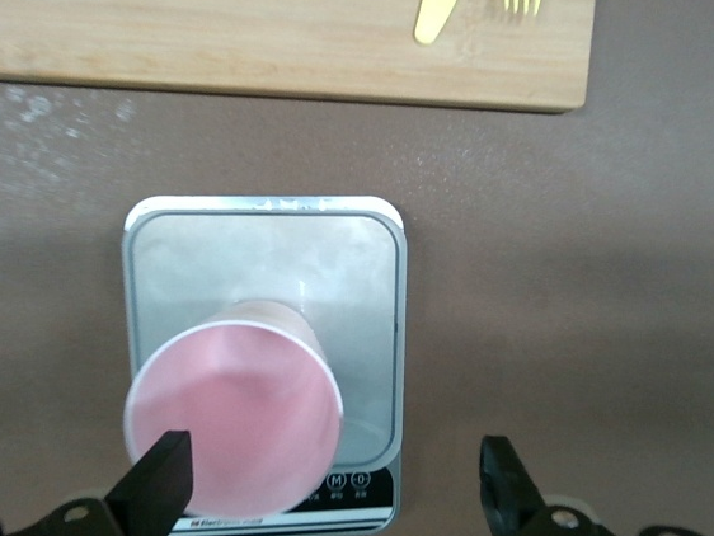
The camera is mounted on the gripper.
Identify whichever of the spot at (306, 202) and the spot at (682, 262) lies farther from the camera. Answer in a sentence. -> The spot at (682, 262) is the farther one.
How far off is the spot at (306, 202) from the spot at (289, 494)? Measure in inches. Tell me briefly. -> Somewhere around 5.3 inches.
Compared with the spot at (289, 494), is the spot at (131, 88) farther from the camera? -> yes
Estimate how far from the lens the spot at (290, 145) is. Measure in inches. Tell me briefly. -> Roughly 10.9 inches.
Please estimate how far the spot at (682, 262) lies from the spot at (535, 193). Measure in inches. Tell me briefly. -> Somewhere around 4.3 inches.
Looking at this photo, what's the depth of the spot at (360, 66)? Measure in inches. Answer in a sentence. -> Its depth is about 10.2 inches.
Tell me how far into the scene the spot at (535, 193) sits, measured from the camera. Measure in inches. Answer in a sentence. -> I'd estimate 11.4 inches.
